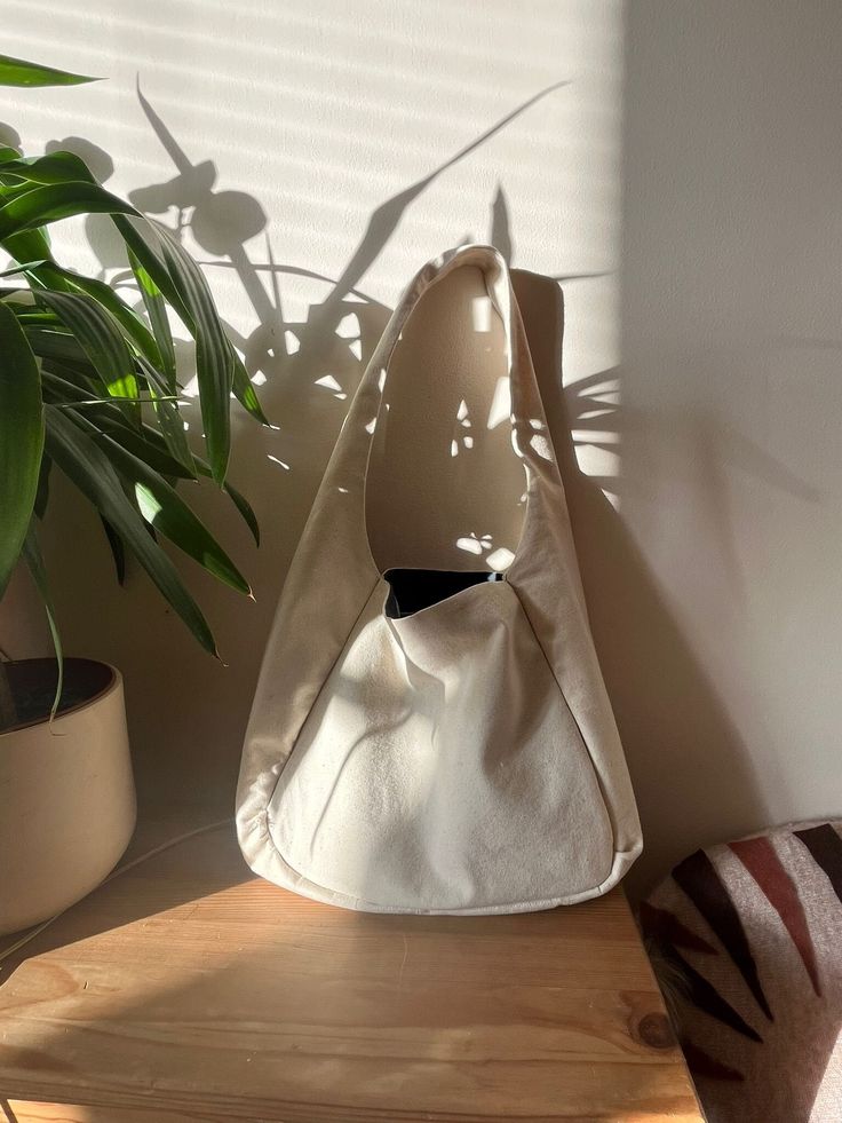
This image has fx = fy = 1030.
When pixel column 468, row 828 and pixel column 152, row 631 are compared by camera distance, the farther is pixel column 152, row 631.
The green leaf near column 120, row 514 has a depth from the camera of 29.2 inches.
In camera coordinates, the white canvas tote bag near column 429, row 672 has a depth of 33.1 inches.
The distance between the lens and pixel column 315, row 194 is 35.9 inches.
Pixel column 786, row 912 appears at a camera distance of 35.2 inches.
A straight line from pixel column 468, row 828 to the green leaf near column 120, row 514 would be 14.2 inches long.
